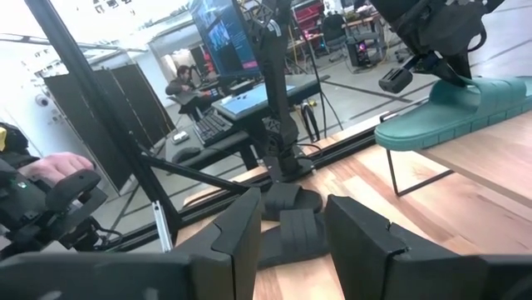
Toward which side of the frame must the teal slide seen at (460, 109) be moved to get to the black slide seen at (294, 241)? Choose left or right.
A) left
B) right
A
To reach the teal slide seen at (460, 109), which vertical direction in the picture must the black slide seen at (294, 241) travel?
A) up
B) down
A
